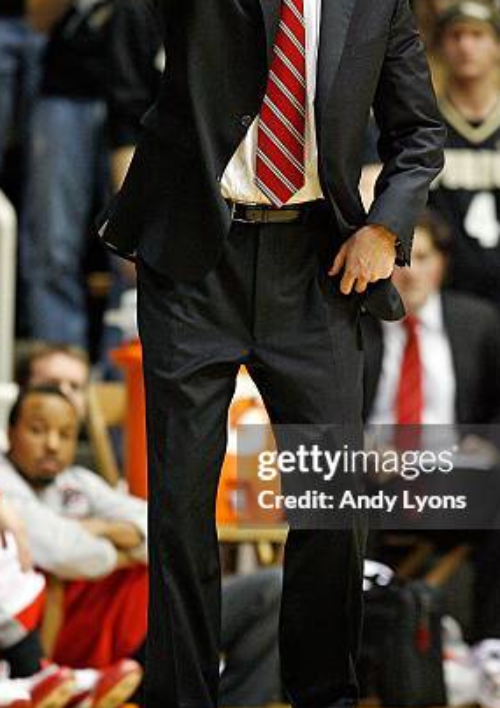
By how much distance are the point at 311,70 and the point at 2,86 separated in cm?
1163

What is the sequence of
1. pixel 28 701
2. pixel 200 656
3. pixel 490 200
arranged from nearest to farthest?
pixel 200 656 < pixel 28 701 < pixel 490 200

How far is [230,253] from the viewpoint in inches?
424

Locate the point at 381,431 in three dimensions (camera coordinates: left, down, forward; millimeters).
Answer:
(-537, 318, 19922)

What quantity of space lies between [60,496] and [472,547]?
3191 millimetres

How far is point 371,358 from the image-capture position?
66.5 ft

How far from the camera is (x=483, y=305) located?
67.6 ft

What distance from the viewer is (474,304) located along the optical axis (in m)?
20.6

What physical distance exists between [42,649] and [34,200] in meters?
5.10

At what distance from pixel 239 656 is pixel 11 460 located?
1.10 metres

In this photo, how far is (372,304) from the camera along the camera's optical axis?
11.0 m

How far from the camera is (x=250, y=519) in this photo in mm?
19072

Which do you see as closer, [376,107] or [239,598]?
[376,107]

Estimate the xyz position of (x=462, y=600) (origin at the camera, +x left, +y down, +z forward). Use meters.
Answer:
(-0.93, 1.08, 21.41)

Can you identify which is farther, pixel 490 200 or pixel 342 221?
pixel 490 200

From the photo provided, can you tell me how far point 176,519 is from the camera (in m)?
10.6

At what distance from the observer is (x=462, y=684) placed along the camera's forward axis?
61.7 ft

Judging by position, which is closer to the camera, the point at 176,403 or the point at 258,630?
the point at 176,403

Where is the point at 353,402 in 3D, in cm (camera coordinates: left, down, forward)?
(-23, 11, 1101)

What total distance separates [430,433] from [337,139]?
9422 millimetres

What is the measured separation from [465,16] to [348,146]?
1016 centimetres

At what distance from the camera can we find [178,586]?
34.8 feet

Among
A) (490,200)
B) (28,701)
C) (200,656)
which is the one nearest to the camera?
(200,656)
